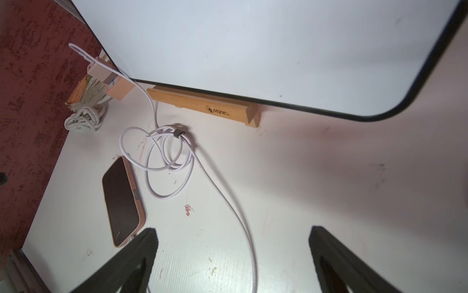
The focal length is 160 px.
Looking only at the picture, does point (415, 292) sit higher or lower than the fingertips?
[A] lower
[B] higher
[A] lower
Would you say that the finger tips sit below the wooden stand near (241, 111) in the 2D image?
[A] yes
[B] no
[A] yes
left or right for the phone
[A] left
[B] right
[A] left
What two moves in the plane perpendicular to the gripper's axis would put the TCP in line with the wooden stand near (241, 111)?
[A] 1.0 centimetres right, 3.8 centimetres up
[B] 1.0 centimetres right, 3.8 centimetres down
[A] 1.0 centimetres right, 3.8 centimetres up
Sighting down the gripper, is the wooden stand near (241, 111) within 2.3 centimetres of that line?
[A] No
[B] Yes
[A] No
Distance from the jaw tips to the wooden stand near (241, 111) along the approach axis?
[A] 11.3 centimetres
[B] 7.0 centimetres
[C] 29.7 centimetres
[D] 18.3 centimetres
[A] 11.3 centimetres
